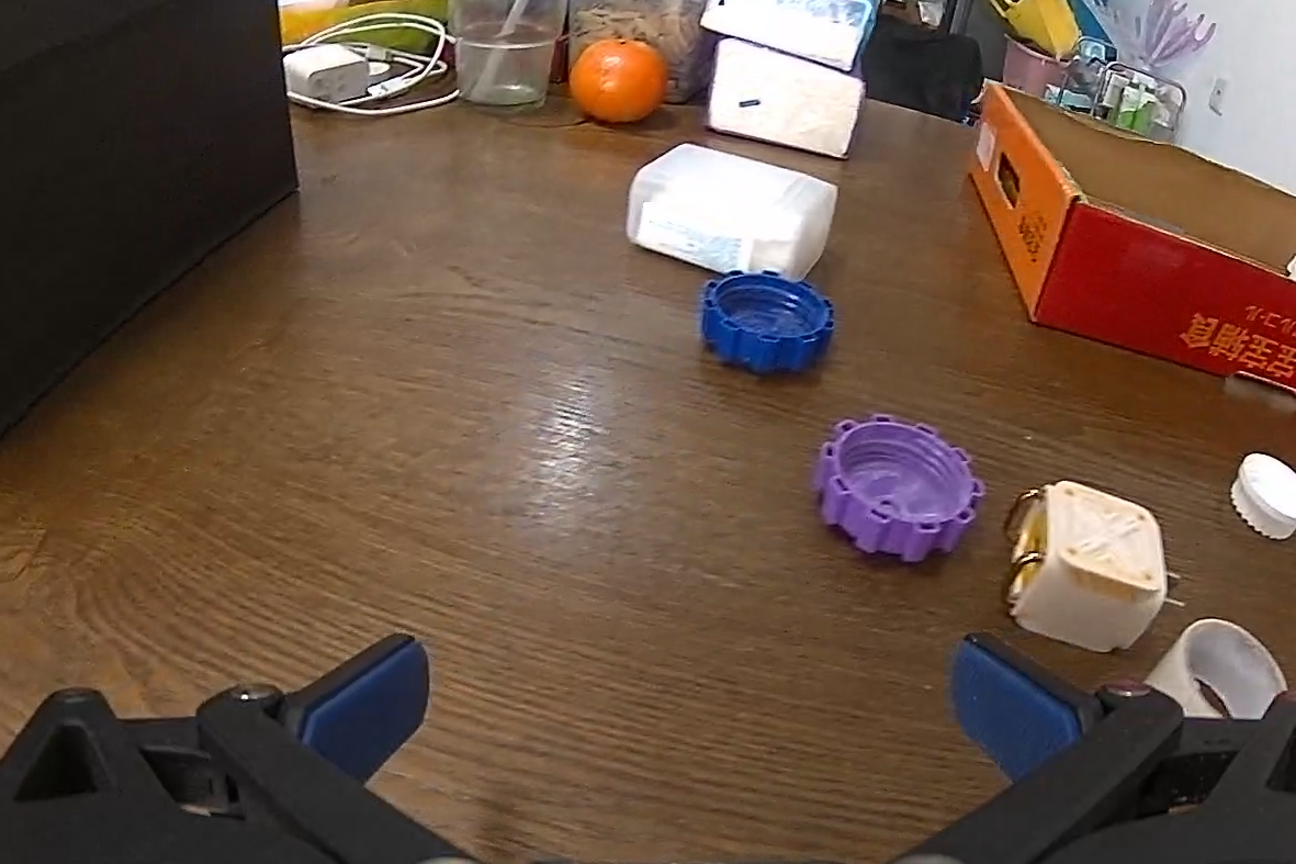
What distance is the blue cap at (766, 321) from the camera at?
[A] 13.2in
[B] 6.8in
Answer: A
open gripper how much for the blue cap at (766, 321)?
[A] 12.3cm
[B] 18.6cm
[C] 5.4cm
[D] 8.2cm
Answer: C
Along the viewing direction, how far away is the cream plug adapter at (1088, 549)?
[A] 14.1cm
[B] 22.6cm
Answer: B
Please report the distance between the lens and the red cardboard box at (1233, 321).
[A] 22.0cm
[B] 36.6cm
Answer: B
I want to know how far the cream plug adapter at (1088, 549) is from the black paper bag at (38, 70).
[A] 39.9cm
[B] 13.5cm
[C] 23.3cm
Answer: A
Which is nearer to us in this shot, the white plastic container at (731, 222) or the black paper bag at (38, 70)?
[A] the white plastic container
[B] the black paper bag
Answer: B
